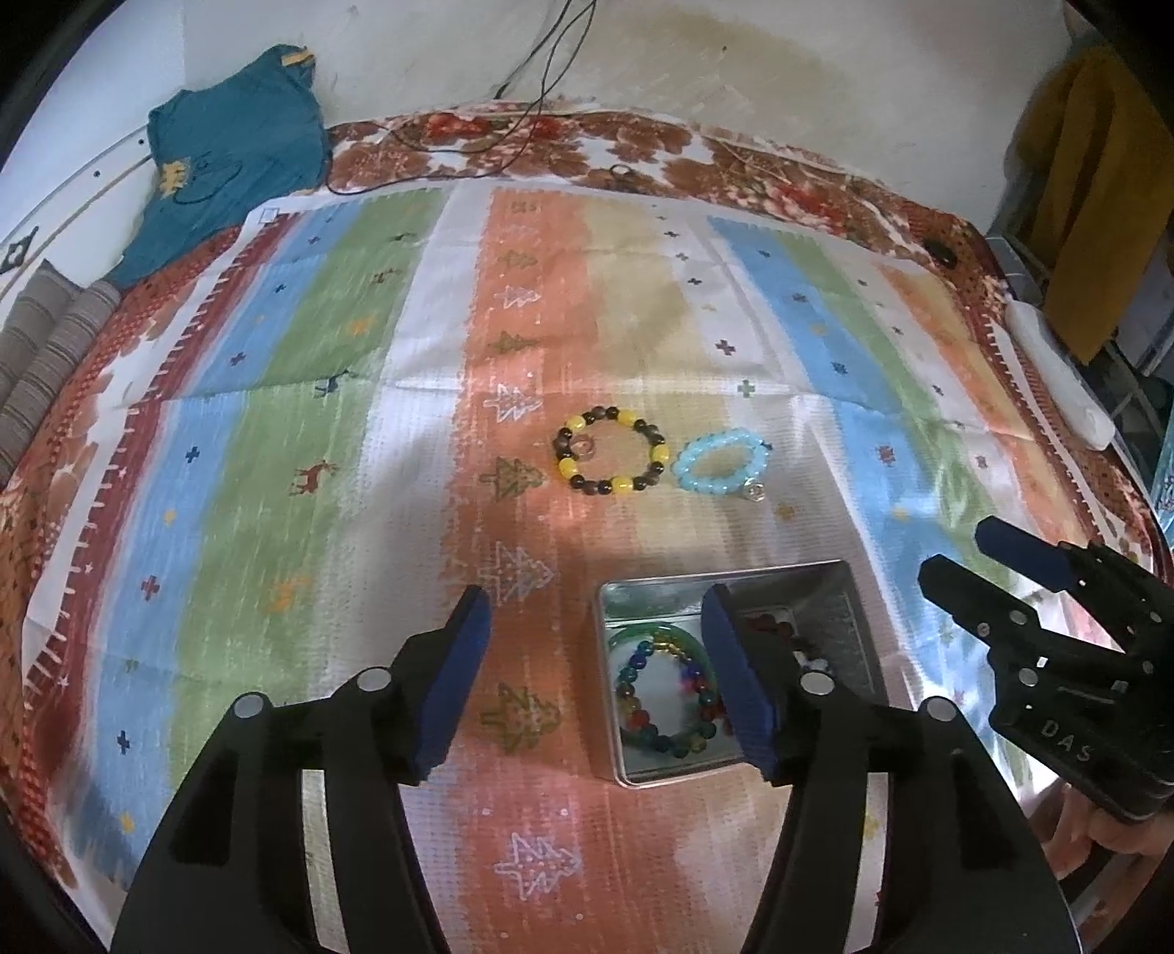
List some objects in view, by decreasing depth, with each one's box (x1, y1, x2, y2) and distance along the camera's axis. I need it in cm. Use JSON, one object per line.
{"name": "light blue beaded bracelet", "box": [671, 429, 769, 500], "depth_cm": 31.2}
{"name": "copper ring", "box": [569, 434, 595, 461], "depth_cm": 31.1}
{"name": "colorful beaded bracelet", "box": [553, 405, 670, 495], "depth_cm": 30.5}
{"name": "silver metal tray", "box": [597, 561, 887, 787], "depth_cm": 22.9}
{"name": "colorful beaded bracelet", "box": [608, 622, 725, 759], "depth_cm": 21.0}

